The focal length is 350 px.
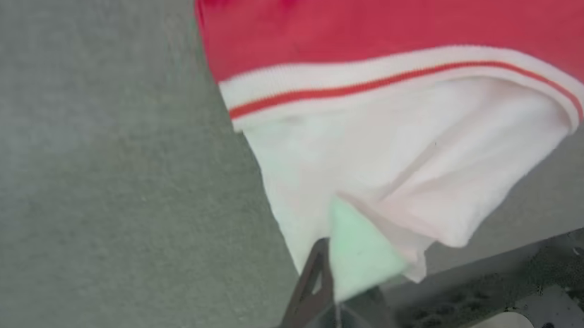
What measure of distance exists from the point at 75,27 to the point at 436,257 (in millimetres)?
210

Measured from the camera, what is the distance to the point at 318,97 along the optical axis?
0.156m

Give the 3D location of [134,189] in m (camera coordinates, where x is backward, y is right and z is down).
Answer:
(-0.167, -0.070, 0.012)

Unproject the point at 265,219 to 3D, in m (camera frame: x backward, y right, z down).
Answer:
(-0.173, -0.013, 0.027)

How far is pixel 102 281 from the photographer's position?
0.564 ft

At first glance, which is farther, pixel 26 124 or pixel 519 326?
pixel 519 326

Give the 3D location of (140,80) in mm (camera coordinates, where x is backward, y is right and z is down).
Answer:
(-162, -64, -36)

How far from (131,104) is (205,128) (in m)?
0.032

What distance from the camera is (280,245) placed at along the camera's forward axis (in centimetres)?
17.5

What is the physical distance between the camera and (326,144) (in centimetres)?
15.7

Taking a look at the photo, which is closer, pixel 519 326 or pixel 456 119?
pixel 456 119

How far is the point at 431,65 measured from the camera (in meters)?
0.159

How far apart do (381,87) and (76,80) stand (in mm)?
131

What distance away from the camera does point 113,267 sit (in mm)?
171

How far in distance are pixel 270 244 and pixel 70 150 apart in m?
0.096

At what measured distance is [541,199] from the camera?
0.675 ft

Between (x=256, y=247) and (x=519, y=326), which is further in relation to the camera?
(x=519, y=326)

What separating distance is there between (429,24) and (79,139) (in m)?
0.165

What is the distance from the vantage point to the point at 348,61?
15.6 cm

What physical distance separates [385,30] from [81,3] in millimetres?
129

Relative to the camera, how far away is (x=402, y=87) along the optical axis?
0.158m
